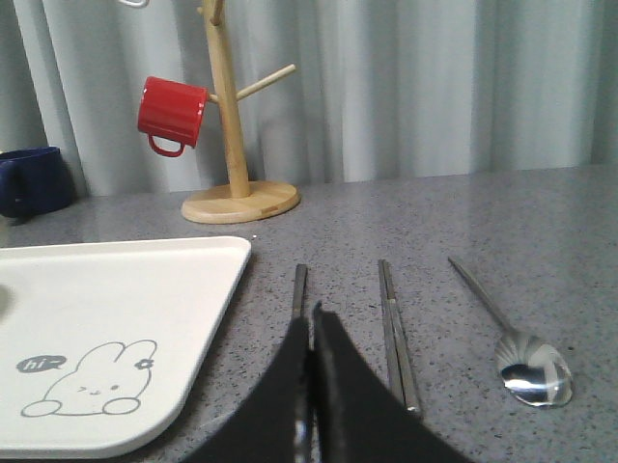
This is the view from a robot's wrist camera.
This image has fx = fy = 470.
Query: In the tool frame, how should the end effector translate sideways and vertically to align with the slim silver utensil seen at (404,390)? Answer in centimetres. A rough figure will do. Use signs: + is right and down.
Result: [5, 11]
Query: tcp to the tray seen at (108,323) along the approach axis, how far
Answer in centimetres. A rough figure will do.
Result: 20
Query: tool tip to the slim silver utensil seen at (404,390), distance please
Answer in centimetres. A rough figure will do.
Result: 16
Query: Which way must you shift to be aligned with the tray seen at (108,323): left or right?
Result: left
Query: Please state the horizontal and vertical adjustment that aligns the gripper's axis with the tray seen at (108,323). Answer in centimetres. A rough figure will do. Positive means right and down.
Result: [-15, 12]
